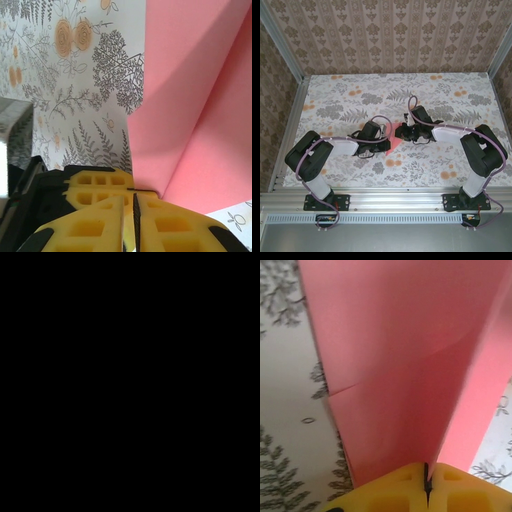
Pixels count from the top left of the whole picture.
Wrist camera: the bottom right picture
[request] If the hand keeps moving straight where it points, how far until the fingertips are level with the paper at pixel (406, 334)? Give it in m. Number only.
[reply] 0.023
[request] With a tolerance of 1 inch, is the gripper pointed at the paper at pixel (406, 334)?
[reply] No.
